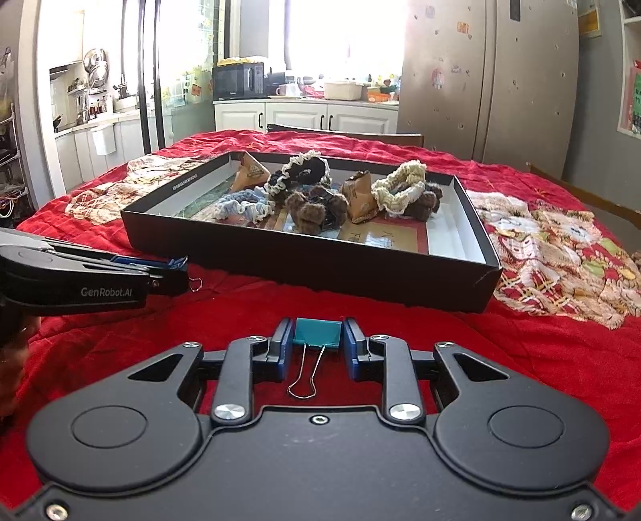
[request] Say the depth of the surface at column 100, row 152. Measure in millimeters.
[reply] Roughly 2273 mm.
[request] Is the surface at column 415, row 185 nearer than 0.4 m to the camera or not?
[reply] Yes.
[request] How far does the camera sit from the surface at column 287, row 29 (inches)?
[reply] Roughly 76.7 in.
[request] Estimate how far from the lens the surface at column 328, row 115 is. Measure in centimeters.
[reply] Roughly 177.4 cm.
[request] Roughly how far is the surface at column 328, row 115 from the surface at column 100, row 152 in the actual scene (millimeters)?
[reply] Roughly 2297 mm.
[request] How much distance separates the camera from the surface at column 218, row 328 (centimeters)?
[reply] Roughly 17.7 cm.
